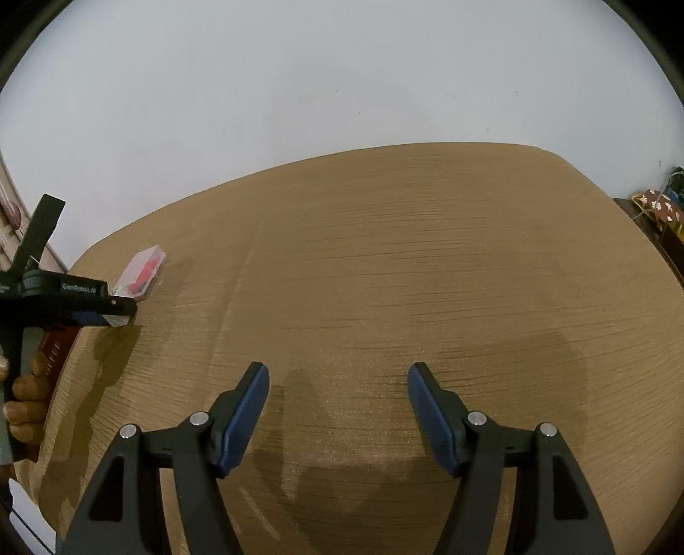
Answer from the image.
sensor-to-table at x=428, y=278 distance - 18 centimeters
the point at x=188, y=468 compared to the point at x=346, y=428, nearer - the point at x=188, y=468
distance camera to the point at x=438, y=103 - 32 centimeters
